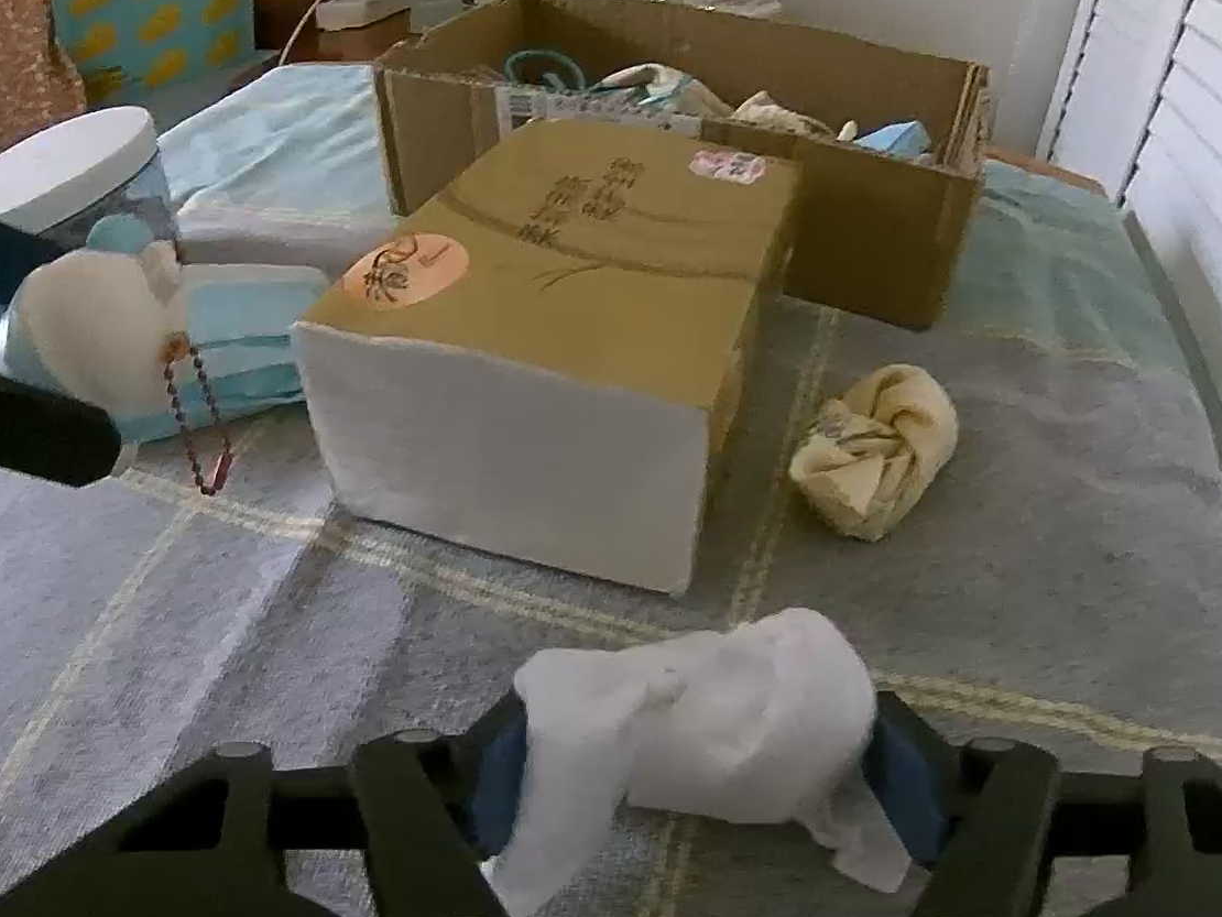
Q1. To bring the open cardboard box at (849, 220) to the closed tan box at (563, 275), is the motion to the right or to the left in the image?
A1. left

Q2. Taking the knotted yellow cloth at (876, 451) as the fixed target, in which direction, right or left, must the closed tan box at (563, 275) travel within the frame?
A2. right

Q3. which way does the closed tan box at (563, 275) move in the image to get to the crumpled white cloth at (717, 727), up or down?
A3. down

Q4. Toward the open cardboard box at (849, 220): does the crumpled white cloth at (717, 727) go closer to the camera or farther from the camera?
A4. farther

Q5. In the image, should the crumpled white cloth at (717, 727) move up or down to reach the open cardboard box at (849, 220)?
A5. up

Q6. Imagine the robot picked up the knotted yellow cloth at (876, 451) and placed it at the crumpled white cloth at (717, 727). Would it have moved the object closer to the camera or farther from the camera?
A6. closer

